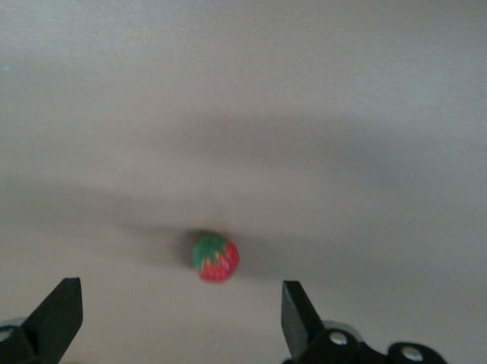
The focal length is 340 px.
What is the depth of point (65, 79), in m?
0.218
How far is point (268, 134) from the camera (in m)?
0.226
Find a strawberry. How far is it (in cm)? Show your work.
Pixel: (216, 258)
Edges: (204, 279), (225, 237)
Apparent size = √((225 − 204)² + (279 − 237)²) = 47 px
Real size ≈ 3.2 cm
Distance = focal length × real size / apparent size = 340 × 3.2 / 47 = 23.1 cm
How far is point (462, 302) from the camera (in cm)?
25.6
